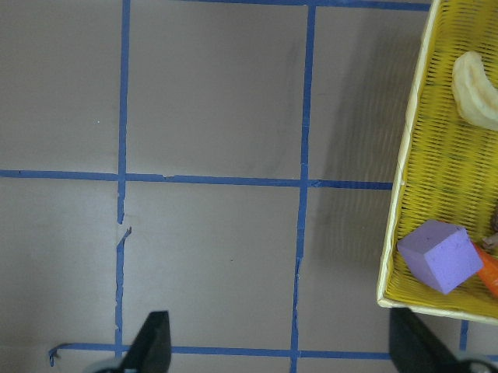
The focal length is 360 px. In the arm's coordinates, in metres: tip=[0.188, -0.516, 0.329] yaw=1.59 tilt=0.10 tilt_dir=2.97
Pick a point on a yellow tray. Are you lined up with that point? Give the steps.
Yellow tray: pixel (447, 172)
Spot straight below the gripper: (257, 229)
Error right in the picture ≈ 0.254 m
Error up in the picture ≈ 0.071 m
Picture right, in the arm's axes = (cos(yaw), sin(yaw)) = (cos(1.59), sin(1.59)) = (-0.019, 1.000)
Picture up, in the arm's axes = (-sin(yaw), cos(yaw)) = (-1.000, -0.019)
Move = error right × picture right + error up × picture up = 0.254 × (-0.019, 1.000) + 0.071 × (-1.000, -0.019) = (-0.076, 0.253) m
Goal = tip + move = (0.188, -0.516) + (-0.076, 0.253) = (0.112, -0.263) m
Length of the move = √((-0.076)² + 0.253²) = 0.264 m
Lined up (within 0.02 m)? 0.264 ≥ 0.02, so no
